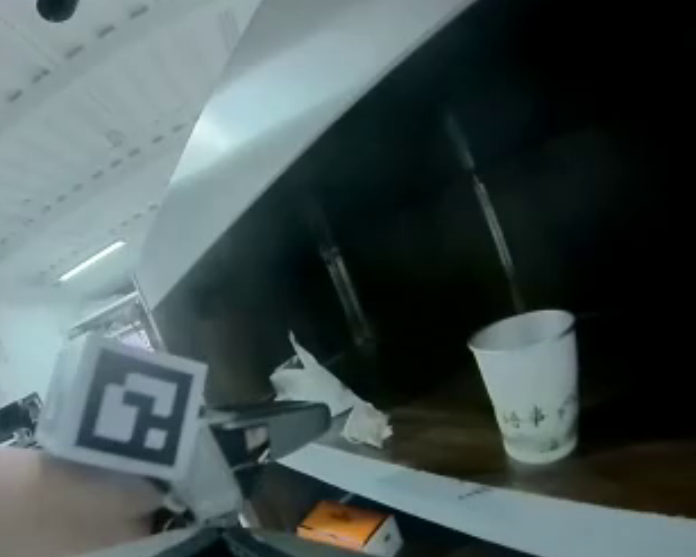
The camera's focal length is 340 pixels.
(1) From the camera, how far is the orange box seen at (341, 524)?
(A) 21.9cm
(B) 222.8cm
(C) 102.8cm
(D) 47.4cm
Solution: D
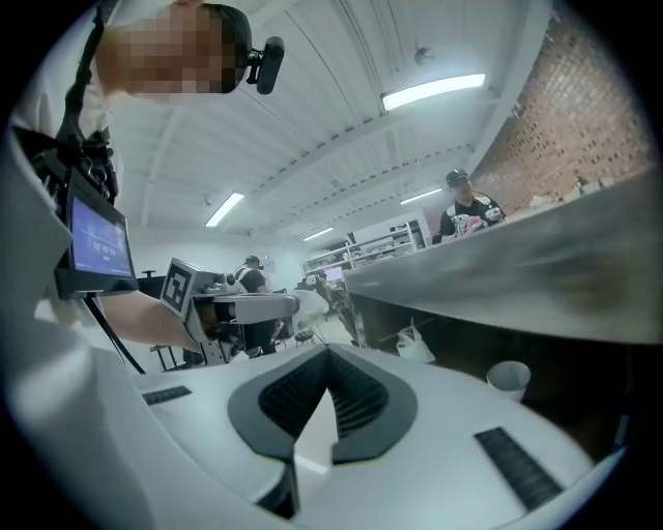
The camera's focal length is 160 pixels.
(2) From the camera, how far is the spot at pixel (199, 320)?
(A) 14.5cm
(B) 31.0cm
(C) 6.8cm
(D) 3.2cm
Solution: A
